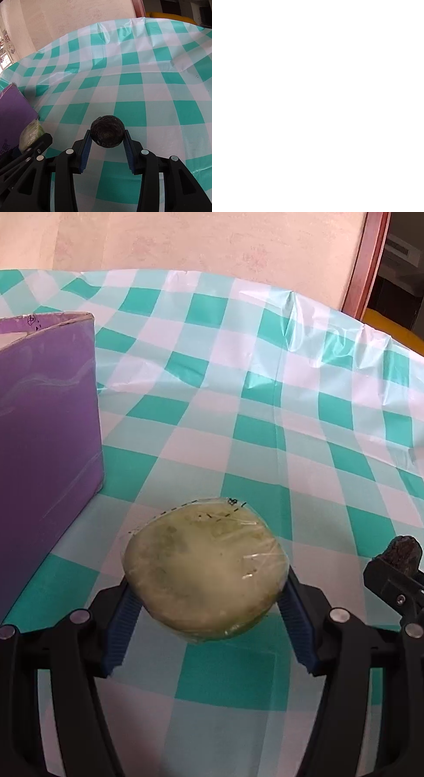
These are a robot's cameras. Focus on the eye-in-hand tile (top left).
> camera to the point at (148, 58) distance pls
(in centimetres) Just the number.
28.1
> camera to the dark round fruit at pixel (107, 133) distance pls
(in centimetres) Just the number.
10.7
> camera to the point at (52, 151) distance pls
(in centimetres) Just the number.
15.1
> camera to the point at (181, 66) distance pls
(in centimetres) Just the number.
21.2
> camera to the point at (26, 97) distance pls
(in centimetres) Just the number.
33.1
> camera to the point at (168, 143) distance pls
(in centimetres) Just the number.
11.3
